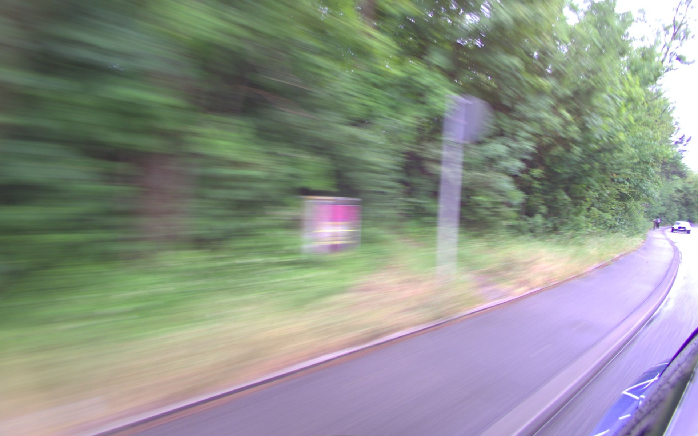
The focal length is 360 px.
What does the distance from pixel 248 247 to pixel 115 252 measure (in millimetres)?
1381

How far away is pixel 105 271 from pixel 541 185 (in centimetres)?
1075

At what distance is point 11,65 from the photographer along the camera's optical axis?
276 cm

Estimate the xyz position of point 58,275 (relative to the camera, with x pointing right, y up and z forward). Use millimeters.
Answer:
(-2525, -525, 3188)

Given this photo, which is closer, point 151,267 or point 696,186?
point 151,267

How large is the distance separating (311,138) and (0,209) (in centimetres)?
356

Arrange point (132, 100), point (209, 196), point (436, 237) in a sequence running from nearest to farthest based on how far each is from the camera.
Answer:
point (132, 100)
point (209, 196)
point (436, 237)

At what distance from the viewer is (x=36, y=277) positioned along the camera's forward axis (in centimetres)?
320

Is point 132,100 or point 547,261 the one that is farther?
point 547,261

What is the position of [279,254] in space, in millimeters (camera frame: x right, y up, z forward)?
(-825, -499, 4576)

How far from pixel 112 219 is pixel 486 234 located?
8.09 meters

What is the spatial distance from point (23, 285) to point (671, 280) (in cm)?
1105

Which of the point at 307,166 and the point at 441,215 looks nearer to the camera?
the point at 307,166

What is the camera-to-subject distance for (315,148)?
18.4 feet

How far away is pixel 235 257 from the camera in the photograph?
404cm

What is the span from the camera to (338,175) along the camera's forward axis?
6420mm

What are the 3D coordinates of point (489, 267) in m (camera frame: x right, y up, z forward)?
(2.70, -0.97, 6.72)

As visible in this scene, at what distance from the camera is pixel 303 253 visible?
470 cm

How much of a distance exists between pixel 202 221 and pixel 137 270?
2.62ft

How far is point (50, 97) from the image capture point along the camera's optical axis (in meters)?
3.43

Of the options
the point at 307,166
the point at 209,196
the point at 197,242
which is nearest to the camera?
the point at 209,196

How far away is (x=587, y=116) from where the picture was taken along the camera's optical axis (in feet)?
29.8

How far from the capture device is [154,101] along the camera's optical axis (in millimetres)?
3428
